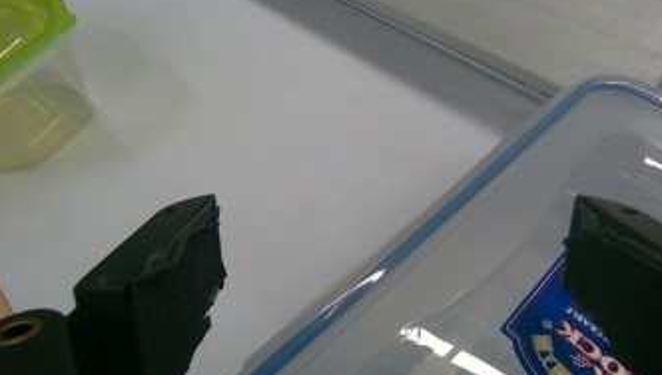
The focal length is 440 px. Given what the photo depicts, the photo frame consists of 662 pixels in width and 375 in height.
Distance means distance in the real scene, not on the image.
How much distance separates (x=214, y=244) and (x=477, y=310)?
0.135 metres

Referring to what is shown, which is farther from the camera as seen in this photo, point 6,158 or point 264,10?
point 264,10

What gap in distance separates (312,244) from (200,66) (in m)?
0.155

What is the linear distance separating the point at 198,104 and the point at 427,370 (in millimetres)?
199

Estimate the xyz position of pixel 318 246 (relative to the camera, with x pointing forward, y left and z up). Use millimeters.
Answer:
(209, 6, -28)

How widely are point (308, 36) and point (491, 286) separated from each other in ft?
0.680

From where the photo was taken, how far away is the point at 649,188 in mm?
213

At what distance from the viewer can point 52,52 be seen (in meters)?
0.209

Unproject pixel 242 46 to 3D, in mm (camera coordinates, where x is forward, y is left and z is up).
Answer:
(302, 60, 96)

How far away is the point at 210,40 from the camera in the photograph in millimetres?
307

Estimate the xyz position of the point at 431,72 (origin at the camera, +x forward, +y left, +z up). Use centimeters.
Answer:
(27.7, -6.5, 7.4)

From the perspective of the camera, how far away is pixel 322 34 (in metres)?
0.306

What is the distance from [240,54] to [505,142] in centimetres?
18.1

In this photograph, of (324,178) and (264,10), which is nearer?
(324,178)

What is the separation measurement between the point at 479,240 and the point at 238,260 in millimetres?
115

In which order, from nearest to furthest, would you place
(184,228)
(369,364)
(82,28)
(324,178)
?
(184,228)
(369,364)
(324,178)
(82,28)

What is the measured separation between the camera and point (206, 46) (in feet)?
0.995

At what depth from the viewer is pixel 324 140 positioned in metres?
0.248

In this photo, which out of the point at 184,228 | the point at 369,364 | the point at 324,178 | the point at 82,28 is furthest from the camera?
the point at 82,28

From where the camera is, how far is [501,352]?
0.173 metres

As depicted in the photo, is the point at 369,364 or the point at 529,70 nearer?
the point at 369,364

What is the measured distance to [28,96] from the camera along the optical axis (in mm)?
239

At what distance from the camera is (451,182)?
22.6cm
